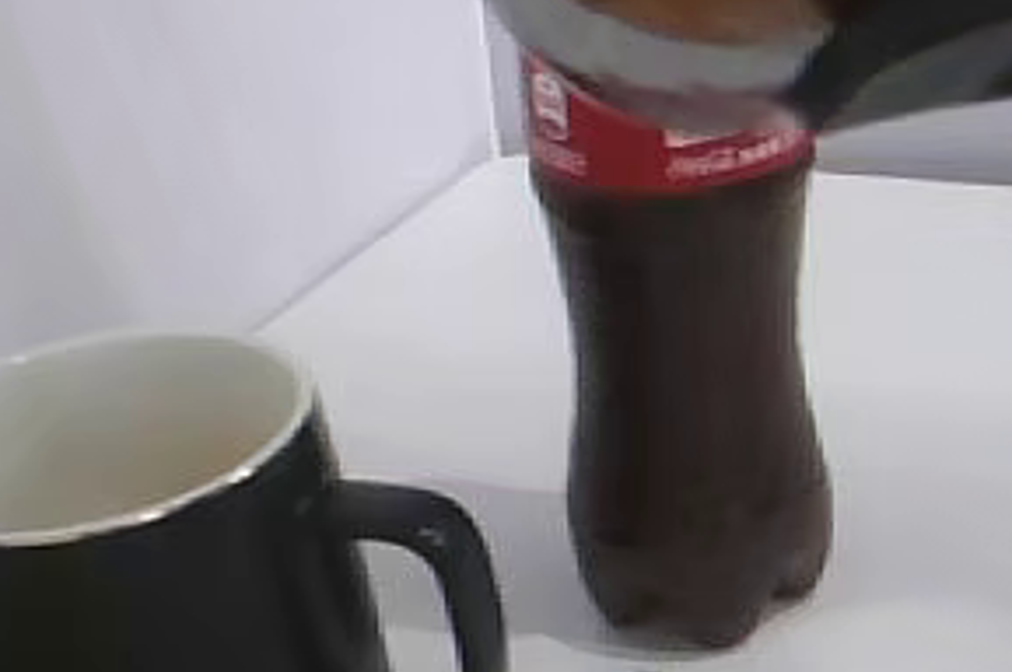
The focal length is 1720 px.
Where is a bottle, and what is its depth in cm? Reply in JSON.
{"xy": [695, 477], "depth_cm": 37.5}
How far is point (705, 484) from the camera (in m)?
0.376
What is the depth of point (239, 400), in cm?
34.4
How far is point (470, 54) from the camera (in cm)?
68.6
